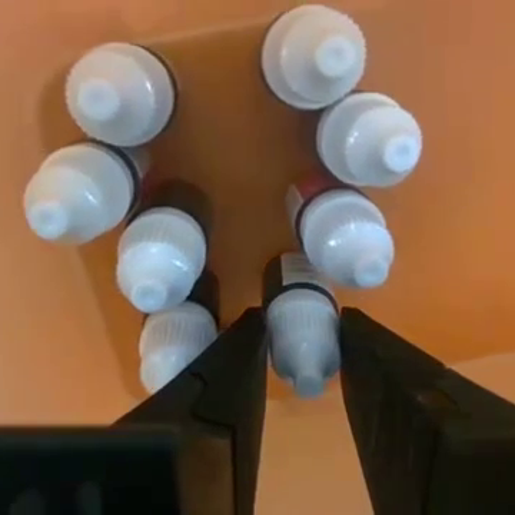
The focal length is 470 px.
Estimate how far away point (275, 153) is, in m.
0.119
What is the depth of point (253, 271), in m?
0.130
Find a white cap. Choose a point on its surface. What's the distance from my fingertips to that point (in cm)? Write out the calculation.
Where the fingertips would meet: at (310, 337), depth ~ 10.9 cm
White cap: at (315, 50), depth ~ 7.7 cm
Forward = object depth - fingertip depth = 7.7 - 10.9 = -3.2 cm
Right of the fingertips ~ -0.2 cm
Down from the fingertips ~ -5.3 cm
Total distance = sqrt(forward**2 + right**2 + down**2) = sqrt((-3.2)**2 + (-0.2)**2 + (-5.3)**2) = 6.2 cm
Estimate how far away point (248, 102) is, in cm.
11.4
